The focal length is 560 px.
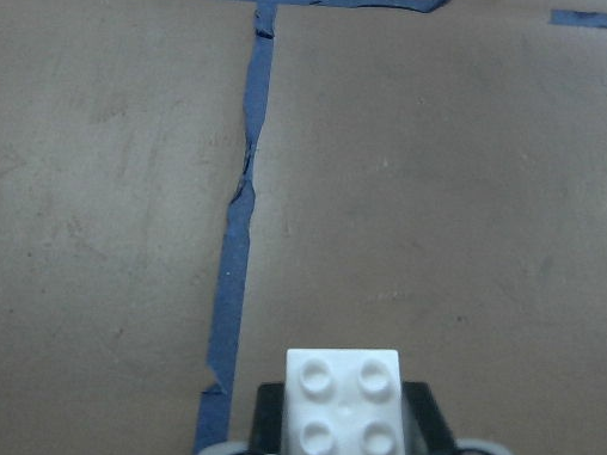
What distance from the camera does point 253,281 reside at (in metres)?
0.198

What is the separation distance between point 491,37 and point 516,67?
0.020 m

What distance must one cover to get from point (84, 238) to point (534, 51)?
0.210 meters

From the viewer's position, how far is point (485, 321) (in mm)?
195

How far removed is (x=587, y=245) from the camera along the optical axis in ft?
0.690

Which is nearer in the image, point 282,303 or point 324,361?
point 324,361

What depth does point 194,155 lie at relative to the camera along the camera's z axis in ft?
0.720

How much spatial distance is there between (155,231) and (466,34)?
0.167 m

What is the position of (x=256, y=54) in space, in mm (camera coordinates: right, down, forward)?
(-21, -77, 244)

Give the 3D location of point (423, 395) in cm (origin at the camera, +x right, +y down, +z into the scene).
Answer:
(3.2, 4.5, 14.9)

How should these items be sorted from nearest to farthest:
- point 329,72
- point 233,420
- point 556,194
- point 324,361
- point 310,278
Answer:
point 324,361
point 233,420
point 310,278
point 556,194
point 329,72

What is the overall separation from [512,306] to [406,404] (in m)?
0.073

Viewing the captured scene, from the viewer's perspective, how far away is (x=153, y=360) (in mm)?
184

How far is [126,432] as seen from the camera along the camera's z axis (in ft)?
0.570

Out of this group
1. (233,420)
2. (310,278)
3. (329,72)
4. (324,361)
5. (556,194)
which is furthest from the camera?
(329,72)

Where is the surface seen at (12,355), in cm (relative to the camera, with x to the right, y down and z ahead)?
(-9.5, 4.2, 18.2)

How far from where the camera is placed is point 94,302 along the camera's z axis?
0.191 metres

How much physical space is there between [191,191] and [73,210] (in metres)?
0.044

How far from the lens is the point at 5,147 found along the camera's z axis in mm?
217

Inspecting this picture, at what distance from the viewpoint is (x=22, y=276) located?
0.636 ft

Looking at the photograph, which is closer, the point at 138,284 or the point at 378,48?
the point at 138,284

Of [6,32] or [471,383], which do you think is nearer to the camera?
[471,383]

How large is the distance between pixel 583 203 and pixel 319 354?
0.428 feet
